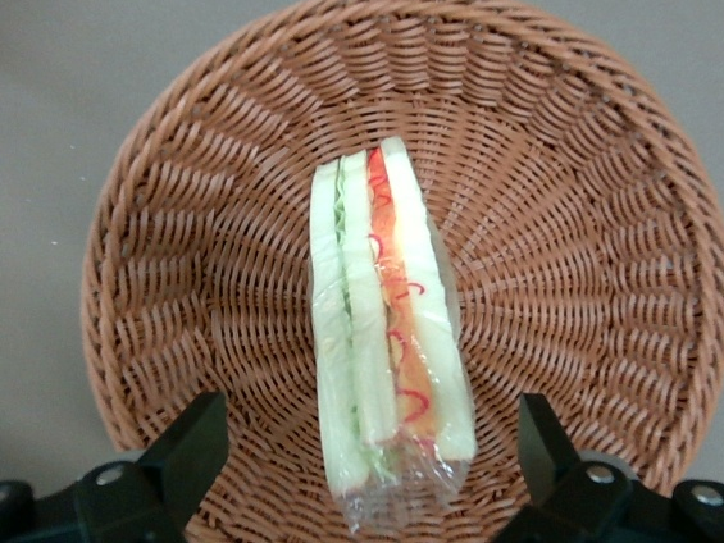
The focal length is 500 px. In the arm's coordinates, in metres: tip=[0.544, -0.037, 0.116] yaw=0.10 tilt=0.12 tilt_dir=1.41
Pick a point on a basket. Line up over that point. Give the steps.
Basket: at (590, 250)
Going straight down, the gripper lands at: (376, 401)
Offset right in the image ~ 0.110 m
Offset up in the image ~ 0.042 m
Image right, in the arm's axes = (cos(yaw), sin(yaw)) = (cos(0.10), sin(0.10)) = (0.995, 0.100)
Image up, in the arm's axes = (-sin(yaw), cos(yaw)) = (-0.100, 0.995)
Move = offset right * image right + offset up * image up = 0.110 * (0.995, 0.100) + 0.042 * (-0.100, 0.995) = (0.105, 0.053) m
Target = tip + move = (0.544, -0.037) + (0.105, 0.053) = (0.649, 0.016) m
Distance to move = sqrt(0.105**2 + 0.053**2) = 0.118 m
Already lined up (within 0.02 m)? 0.118 >= 0.02, so no
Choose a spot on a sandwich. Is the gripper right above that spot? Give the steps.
Sandwich: at (385, 338)
Going straight down, the gripper lands at: (376, 401)
Offset right in the image ~ 0.003 m
Offset up in the image ~ 0.020 m
Image right, in the arm's axes = (cos(yaw), sin(yaw)) = (cos(0.10), sin(0.10)) = (0.995, 0.100)
Image up, in the arm's axes = (-sin(yaw), cos(yaw)) = (-0.100, 0.995)
Move = offset right * image right + offset up * image up = 0.003 * (0.995, 0.100) + 0.020 * (-0.100, 0.995) = (0.001, 0.020) m
Target = tip + move = (0.544, -0.037) + (0.001, 0.020) = (0.545, -0.017) m
Distance to move = sqrt(0.001**2 + 0.020**2) = 0.02002 m
Lined up (within 0.02 m)? 0.02002 >= 0.02, so no
